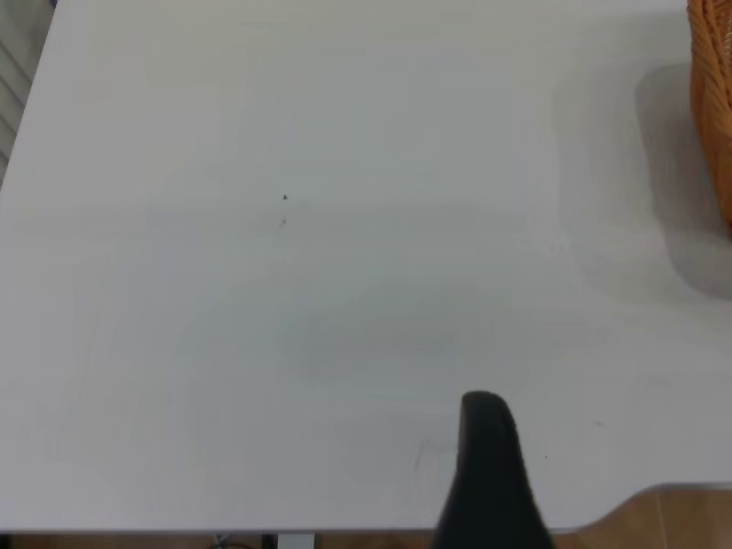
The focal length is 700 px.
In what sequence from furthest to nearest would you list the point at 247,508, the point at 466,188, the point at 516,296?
the point at 466,188 > the point at 516,296 > the point at 247,508

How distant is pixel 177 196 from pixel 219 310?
101 millimetres

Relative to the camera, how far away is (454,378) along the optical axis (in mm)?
440

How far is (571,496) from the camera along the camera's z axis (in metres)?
0.405

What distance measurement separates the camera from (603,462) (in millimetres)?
413

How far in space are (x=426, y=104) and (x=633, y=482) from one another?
0.307 m

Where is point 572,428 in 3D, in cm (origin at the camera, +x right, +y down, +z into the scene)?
(11.9, 8.7, 42.2)

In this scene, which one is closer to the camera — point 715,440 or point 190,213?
point 715,440

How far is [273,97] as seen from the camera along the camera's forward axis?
1.813 ft

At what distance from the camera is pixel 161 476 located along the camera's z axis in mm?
423

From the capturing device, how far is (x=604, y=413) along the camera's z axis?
16.76 inches

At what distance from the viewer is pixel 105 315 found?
47.3 cm

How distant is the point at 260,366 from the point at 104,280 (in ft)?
0.425

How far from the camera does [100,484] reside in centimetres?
42.4

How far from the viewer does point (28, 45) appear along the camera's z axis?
649 millimetres

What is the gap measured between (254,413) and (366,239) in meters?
0.142

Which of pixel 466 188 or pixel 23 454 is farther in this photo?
pixel 466 188

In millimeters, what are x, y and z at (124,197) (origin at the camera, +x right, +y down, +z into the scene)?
(-183, -63, 516)

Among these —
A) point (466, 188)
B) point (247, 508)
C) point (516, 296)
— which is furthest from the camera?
point (466, 188)

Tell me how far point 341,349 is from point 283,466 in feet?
0.266

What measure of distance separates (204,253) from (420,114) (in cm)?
19.5

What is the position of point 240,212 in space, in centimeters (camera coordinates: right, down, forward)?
(-9.6, -5.1, 50.5)
